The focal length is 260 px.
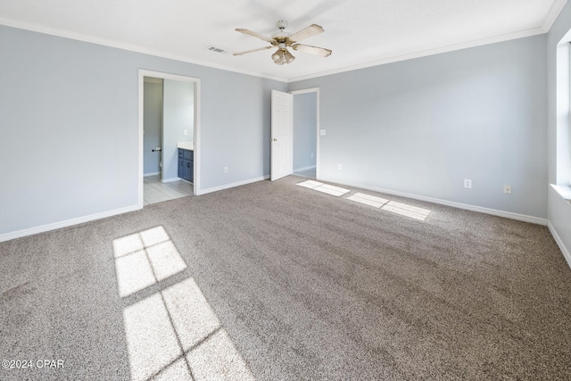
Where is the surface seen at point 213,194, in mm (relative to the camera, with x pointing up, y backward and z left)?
(-85, -4898, 1372)

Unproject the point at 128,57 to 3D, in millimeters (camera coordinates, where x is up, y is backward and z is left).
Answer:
(1944, -3752, 2290)

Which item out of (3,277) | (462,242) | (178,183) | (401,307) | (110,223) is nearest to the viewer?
(401,307)

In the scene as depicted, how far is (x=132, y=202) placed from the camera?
13.1 feet

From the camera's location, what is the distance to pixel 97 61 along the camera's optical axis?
11.3ft

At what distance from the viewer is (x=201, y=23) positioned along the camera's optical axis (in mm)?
3051

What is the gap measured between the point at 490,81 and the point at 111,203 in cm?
566

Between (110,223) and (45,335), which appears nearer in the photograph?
(45,335)

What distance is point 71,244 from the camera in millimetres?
2822

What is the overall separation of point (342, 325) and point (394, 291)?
0.60 m

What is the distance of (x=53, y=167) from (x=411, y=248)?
4366 millimetres

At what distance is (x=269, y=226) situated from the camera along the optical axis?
3340mm

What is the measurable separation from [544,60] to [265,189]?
4469 mm

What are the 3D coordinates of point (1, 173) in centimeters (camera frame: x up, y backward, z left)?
(19, -288, 319)

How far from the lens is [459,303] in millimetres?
1833

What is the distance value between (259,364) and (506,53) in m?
4.60

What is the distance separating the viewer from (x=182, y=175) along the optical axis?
20.5 ft

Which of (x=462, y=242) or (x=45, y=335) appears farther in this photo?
(x=462, y=242)

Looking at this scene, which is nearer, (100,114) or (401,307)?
(401,307)

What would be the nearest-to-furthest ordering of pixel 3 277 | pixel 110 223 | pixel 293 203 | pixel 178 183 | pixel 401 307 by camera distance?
pixel 401 307 < pixel 3 277 < pixel 110 223 < pixel 293 203 < pixel 178 183

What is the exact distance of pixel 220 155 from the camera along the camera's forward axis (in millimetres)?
5184

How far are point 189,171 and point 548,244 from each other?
603 cm

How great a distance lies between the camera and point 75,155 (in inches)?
133
